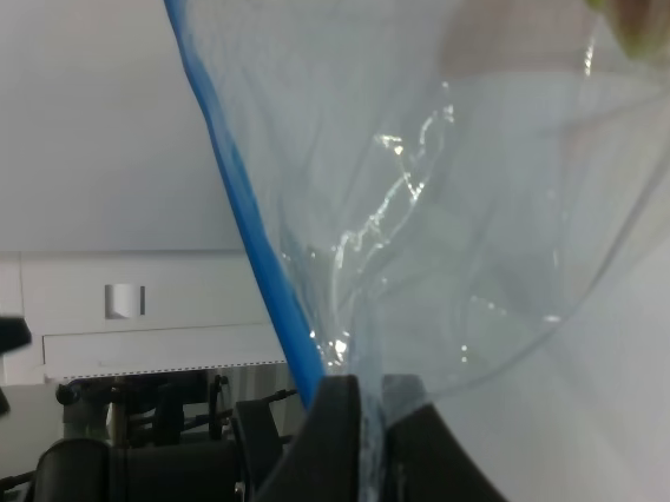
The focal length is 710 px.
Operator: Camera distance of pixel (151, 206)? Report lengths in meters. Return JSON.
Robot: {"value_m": 0.666}
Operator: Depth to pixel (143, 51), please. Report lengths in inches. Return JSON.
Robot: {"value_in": 22.9}
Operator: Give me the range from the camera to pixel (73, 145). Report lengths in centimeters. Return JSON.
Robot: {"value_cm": 62.0}
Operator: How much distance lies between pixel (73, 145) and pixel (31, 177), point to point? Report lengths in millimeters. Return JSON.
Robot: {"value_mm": 50}
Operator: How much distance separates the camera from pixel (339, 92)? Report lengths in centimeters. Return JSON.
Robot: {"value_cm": 37.2}
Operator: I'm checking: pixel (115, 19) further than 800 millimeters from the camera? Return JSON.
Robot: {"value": false}
